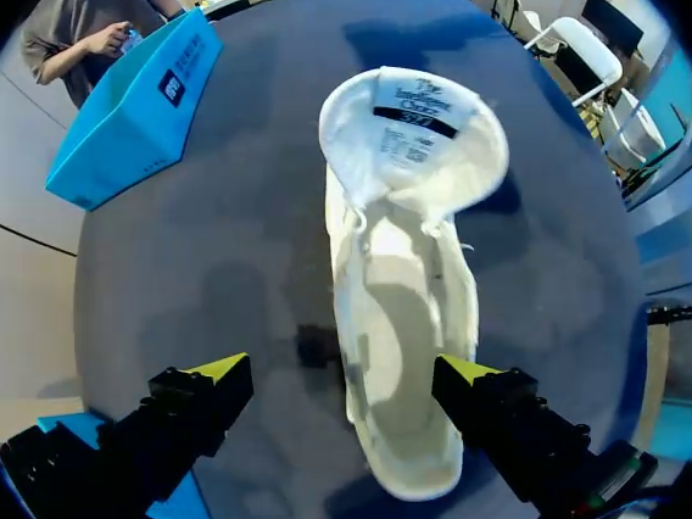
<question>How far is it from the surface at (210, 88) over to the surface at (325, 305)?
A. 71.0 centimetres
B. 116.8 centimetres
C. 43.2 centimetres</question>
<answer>C. 43.2 centimetres</answer>
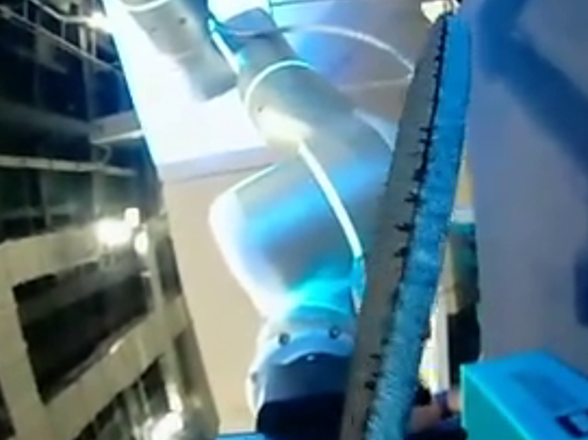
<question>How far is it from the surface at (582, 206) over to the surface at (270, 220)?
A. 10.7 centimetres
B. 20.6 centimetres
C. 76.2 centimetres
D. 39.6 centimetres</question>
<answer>D. 39.6 centimetres</answer>
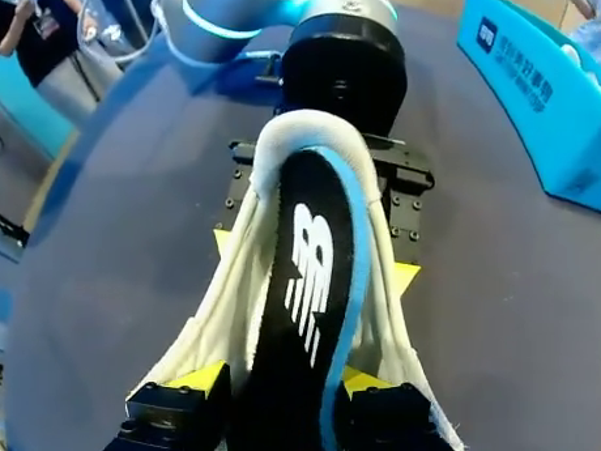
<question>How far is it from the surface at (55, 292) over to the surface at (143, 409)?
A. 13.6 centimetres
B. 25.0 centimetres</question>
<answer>B. 25.0 centimetres</answer>
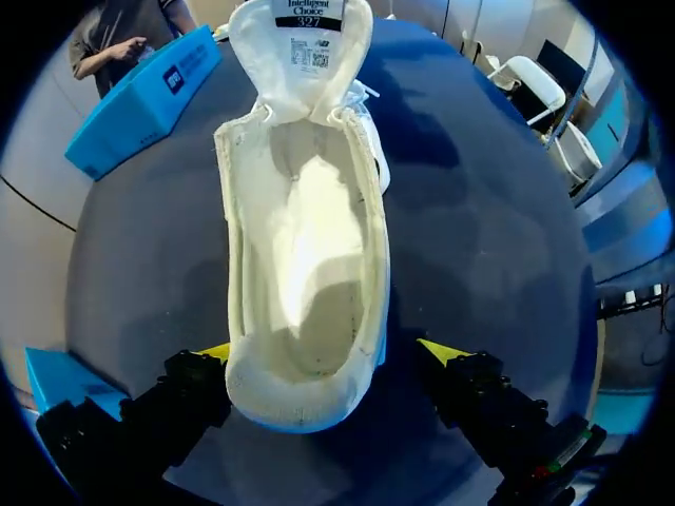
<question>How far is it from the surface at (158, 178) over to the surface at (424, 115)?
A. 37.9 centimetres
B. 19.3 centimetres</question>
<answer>A. 37.9 centimetres</answer>
